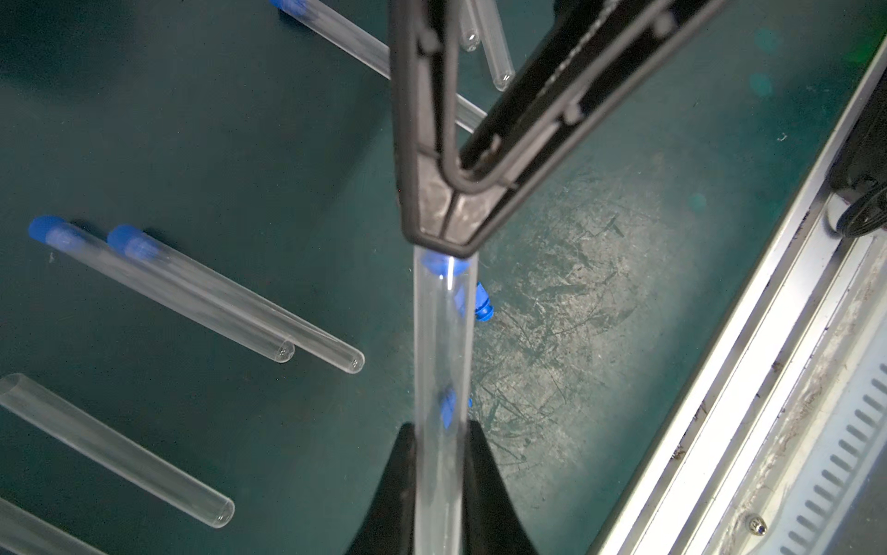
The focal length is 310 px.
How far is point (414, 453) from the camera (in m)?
0.077
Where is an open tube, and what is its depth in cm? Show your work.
Location: (117, 453)
Edges: (104, 467), (123, 435)
Apparent span = √((123 − 104)² + (467 − 435)²) = 37 px
True span ≈ 2.0 cm
Depth = focal length × true span / apparent span = 310 × 2.0 / 37 = 16.8 cm
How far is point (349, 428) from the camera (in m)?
0.190
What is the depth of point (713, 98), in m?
0.203
